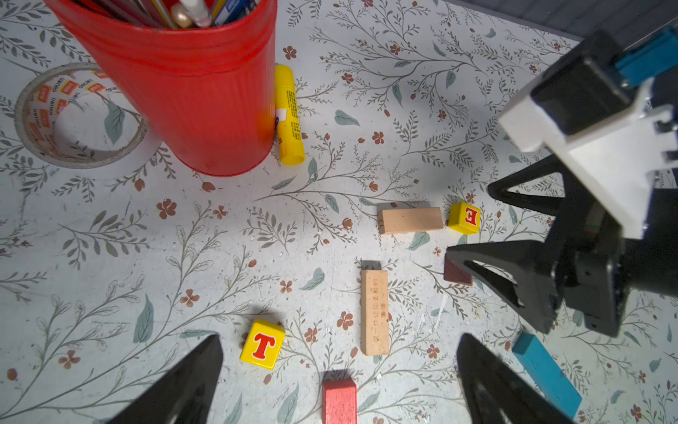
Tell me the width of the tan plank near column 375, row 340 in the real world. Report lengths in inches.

approximately 1.1 inches

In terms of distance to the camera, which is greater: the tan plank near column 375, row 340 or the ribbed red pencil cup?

the tan plank

